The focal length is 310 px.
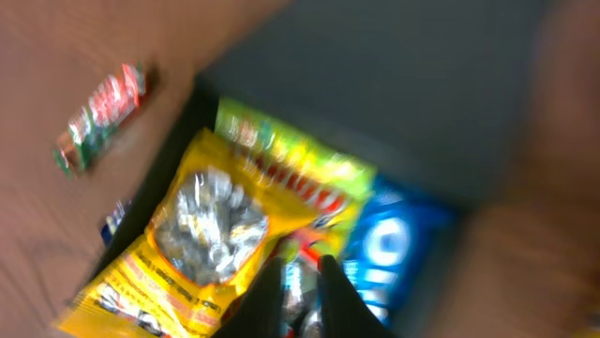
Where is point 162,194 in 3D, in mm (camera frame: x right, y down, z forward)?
(-100, 20, 225)

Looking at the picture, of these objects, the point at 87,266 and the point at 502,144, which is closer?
the point at 502,144

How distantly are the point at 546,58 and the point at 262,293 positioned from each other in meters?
0.280

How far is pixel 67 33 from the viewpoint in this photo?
0.408 meters

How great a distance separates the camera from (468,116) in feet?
0.781

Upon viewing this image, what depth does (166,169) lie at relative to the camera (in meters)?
0.226

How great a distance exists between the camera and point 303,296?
0.227 m

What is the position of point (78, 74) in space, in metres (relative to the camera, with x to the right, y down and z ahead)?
(-0.279, -0.118, 0.383)

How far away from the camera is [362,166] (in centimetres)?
21.9

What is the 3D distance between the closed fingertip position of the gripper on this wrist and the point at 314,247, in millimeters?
140

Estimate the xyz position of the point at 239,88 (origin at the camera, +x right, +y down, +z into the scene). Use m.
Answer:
(-0.041, -0.056, 0.214)

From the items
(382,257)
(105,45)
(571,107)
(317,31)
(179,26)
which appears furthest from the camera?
(105,45)

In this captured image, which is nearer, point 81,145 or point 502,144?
point 502,144

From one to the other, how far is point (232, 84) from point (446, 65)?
6.93 inches

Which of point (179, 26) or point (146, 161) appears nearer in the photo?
point (146, 161)

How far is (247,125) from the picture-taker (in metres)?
0.244

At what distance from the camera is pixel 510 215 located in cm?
21.6

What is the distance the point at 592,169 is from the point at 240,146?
0.254m

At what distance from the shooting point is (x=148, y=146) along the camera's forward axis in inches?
12.76

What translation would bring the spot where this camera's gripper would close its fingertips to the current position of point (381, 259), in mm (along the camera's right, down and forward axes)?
(54, 24, 100)

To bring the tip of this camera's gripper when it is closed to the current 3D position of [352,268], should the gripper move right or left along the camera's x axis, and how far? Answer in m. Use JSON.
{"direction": "right", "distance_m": 0.037}

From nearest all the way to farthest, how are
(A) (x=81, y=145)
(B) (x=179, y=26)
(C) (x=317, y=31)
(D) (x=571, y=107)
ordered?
(D) (x=571, y=107)
(C) (x=317, y=31)
(A) (x=81, y=145)
(B) (x=179, y=26)

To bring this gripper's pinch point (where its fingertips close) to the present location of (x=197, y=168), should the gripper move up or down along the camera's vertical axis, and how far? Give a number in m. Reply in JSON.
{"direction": "up", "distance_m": 0.034}

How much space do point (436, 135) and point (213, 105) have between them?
177 millimetres

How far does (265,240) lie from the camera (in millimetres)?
208

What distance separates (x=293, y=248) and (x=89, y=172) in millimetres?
262

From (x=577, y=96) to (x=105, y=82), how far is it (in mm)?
463
